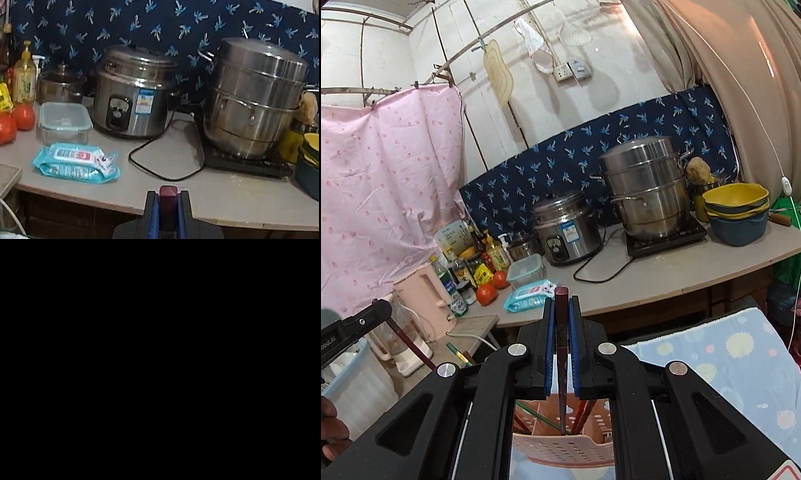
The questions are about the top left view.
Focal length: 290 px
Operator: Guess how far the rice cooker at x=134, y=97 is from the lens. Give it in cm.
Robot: The camera is 82.7 centimeters from the rice cooker at x=134, y=97.
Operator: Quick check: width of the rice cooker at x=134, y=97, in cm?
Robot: That'd be about 22.0 centimeters.
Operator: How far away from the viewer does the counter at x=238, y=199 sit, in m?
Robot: Approximately 0.703 meters.
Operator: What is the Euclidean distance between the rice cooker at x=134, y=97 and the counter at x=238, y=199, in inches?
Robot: Approximately 15.8 inches.
